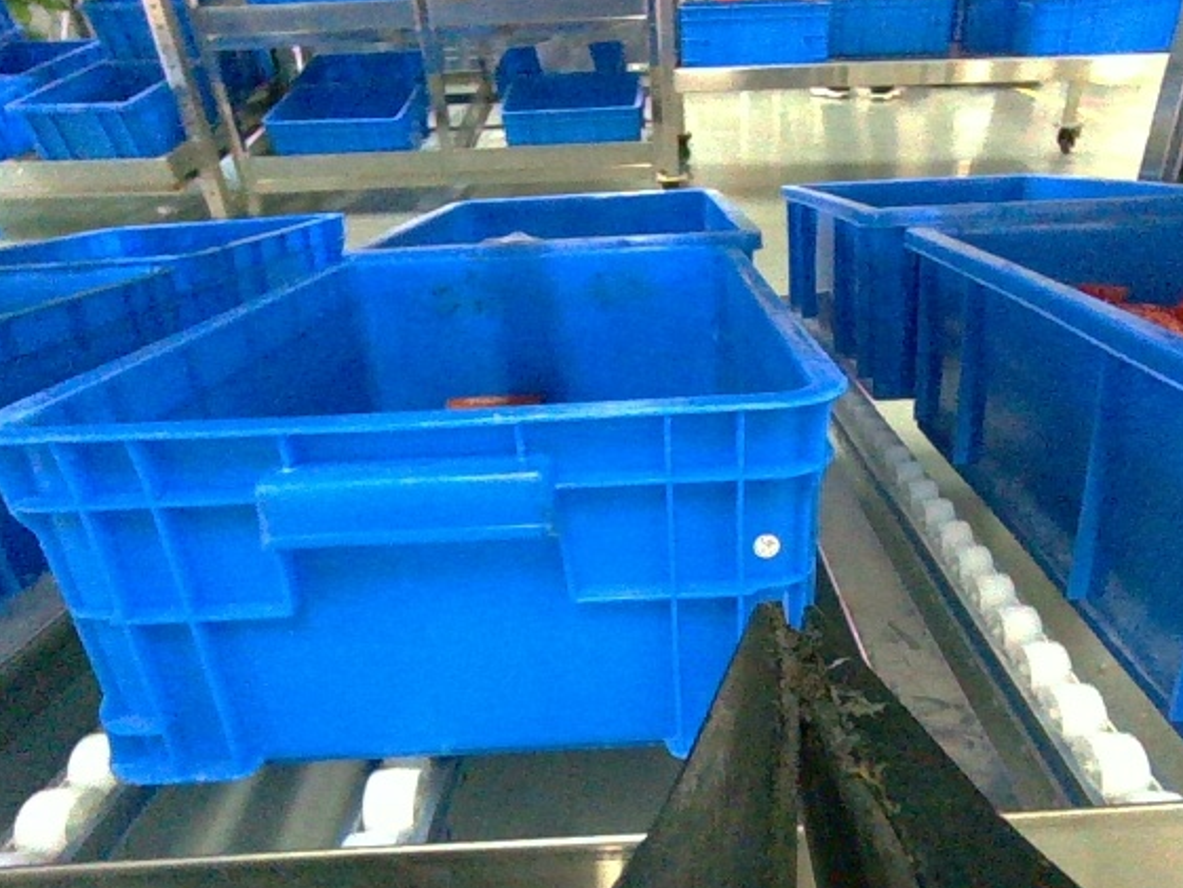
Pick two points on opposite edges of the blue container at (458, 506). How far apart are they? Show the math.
Physical size ≈ 29.3 cm
Edges: (37, 531), (820, 485)
Size in pixels = sqrt((820 - 37)^2 + (531 - 485)^2) = 784 px
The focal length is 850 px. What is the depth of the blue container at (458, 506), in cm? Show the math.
Distance from the camera = focal length * physical size / size in pixels = 850 * 29.3 / 784 = 31.8 cm
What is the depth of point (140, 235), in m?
1.117
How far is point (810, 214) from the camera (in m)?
0.975
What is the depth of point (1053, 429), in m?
0.485
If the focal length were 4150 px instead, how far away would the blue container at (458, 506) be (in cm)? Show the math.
Distance from the camera = focal length * physical size / size in pixels = 4150 * 29.3 / 784 = 155.1 cm
